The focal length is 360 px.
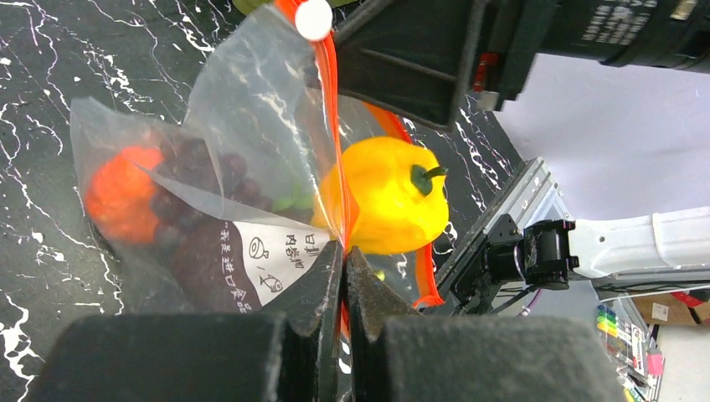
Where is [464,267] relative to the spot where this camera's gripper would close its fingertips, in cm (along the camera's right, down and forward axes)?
(17.6, 7.6, 39.4)

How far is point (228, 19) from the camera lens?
42.8cm

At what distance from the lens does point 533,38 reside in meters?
0.131

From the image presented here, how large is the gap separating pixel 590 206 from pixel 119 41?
0.818 m

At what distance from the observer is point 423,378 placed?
0.099 ft

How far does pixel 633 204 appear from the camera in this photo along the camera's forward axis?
667 mm

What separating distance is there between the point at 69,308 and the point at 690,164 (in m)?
0.842

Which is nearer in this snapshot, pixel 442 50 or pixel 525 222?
pixel 442 50

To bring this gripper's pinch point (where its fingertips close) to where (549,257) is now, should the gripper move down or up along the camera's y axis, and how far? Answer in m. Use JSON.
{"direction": "down", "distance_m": 0.049}

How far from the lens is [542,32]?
13.0cm

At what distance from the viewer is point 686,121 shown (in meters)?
0.550

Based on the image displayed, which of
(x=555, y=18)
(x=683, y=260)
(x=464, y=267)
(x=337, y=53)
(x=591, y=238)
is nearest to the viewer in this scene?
(x=555, y=18)

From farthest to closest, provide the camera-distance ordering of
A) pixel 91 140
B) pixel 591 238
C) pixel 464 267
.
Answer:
pixel 464 267 > pixel 591 238 > pixel 91 140

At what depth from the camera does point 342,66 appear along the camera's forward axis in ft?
0.550

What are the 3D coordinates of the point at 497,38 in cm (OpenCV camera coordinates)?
(5.8, -6.4, 13.9)

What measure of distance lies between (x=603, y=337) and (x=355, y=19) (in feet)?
2.646

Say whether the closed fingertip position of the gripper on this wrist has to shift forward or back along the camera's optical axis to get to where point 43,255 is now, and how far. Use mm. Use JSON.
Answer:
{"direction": "forward", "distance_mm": 137}

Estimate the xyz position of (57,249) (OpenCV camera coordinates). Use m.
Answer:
(-0.238, 0.037, 0.293)

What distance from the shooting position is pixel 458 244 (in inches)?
21.73

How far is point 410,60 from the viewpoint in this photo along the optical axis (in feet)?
0.497

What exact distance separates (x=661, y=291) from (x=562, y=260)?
0.348m

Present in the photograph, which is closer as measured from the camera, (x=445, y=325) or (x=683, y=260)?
(x=445, y=325)

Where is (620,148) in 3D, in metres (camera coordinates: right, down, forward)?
(0.477, -0.098, 0.626)

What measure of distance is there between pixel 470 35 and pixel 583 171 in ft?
2.259

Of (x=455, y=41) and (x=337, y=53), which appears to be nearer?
(x=455, y=41)

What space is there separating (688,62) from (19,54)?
454 mm

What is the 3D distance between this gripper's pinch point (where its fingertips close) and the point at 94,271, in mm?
264
